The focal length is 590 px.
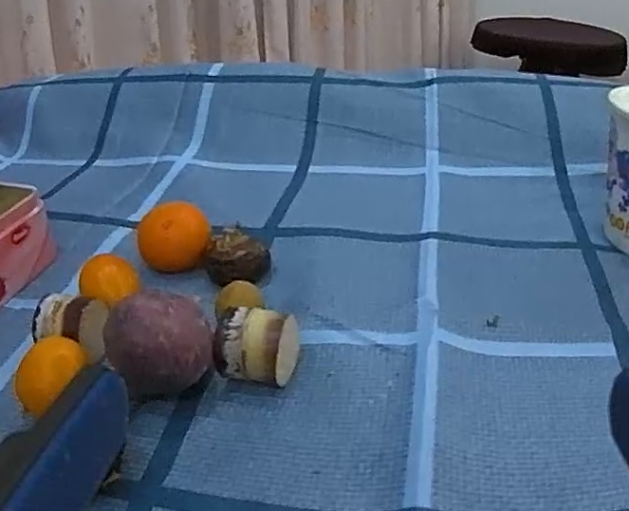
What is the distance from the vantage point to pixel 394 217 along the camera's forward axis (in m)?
0.389

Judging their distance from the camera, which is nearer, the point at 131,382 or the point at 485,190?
the point at 131,382

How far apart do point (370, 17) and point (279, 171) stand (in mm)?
1793

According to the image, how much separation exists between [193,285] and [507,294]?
0.589 ft

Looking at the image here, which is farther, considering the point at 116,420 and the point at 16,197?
the point at 16,197

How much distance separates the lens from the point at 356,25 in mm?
1973

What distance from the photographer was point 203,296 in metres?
0.326

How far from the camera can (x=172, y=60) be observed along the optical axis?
1.469 metres

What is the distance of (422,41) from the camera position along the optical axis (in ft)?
7.500

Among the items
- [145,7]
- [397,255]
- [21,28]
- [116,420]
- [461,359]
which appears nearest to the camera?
[116,420]

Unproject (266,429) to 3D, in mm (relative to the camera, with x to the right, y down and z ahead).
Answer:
(-21, 74, 241)

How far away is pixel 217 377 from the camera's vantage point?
0.883ft

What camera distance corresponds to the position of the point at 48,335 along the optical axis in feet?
0.860

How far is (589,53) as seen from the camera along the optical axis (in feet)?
6.011

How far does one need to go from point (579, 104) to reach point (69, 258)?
1.389ft

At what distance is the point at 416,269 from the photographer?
1.098 feet

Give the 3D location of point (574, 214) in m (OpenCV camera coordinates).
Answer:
(0.186, -0.028, 0.387)

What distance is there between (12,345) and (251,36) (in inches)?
55.74

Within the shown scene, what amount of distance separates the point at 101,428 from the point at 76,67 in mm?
1351

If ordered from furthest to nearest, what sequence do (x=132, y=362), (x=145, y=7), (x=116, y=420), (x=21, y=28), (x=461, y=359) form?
1. (x=145, y=7)
2. (x=21, y=28)
3. (x=461, y=359)
4. (x=132, y=362)
5. (x=116, y=420)

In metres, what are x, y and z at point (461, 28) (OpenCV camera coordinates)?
(0.658, -1.021, 2.430)

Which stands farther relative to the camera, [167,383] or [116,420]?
[167,383]

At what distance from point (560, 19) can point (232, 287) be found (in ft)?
8.349
